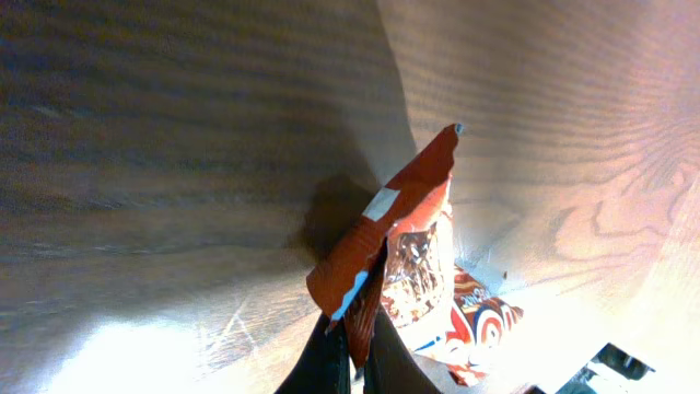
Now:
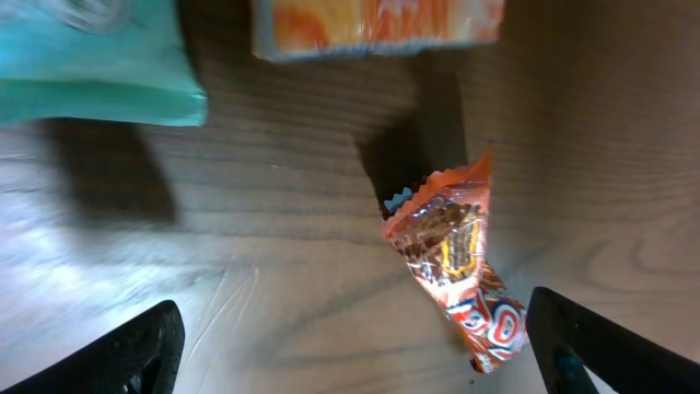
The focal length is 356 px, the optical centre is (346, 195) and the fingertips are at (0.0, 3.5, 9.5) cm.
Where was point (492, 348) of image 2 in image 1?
[474, 366]
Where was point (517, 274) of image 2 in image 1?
[487, 256]
